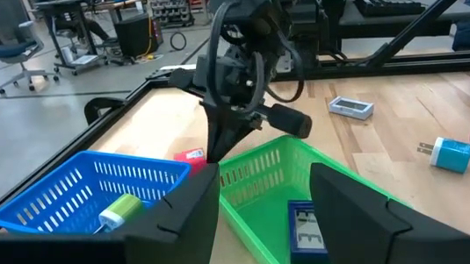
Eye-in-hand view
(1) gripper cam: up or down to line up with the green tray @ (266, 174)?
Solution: down
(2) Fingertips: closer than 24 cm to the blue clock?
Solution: Yes
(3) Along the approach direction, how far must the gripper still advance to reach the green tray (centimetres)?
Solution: 17.9
